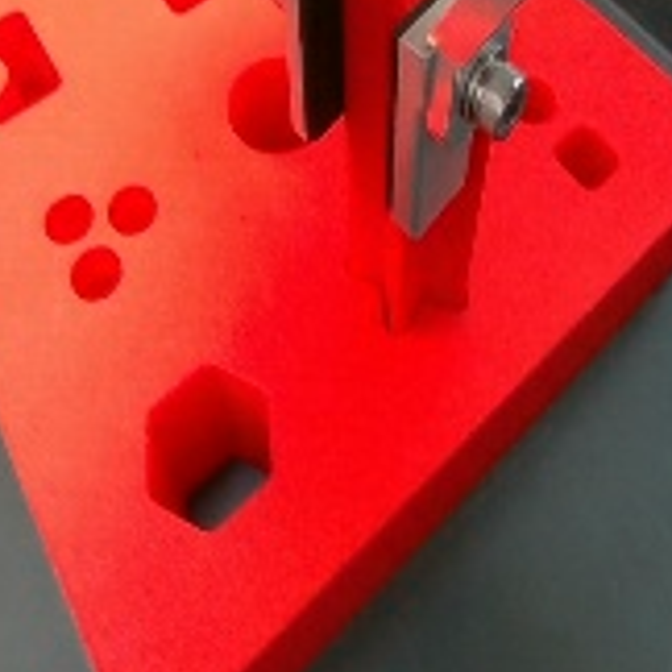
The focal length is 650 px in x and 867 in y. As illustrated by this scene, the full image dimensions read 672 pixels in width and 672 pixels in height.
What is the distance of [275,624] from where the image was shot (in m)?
0.156

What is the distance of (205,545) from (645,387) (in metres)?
0.163

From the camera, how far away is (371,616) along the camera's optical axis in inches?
8.03

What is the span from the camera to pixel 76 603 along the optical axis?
0.515 feet

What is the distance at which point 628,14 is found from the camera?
1.025 ft

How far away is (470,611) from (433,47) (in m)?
0.138

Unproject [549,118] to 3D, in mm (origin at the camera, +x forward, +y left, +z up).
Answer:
(225, -76, 58)

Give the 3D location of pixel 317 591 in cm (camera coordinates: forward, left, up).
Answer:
(15.9, 0.4, -4.6)

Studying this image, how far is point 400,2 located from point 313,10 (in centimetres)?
1.9

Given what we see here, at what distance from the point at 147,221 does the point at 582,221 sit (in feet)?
0.461

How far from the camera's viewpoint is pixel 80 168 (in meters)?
0.210

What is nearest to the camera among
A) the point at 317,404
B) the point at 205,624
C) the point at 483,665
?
the point at 205,624

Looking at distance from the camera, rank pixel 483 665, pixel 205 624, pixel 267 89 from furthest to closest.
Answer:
pixel 267 89 > pixel 483 665 > pixel 205 624

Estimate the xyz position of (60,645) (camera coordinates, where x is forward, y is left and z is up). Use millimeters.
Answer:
(201, 84, -71)

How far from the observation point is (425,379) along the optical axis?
180 millimetres

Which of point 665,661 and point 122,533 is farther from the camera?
point 665,661

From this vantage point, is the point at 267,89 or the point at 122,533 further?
the point at 267,89

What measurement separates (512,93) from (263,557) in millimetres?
100

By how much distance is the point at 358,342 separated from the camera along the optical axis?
185 millimetres

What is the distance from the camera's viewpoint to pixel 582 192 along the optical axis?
8.13 inches

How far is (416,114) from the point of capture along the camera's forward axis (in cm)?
12.5

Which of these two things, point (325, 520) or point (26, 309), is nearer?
point (325, 520)

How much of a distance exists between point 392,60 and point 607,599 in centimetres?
14.7
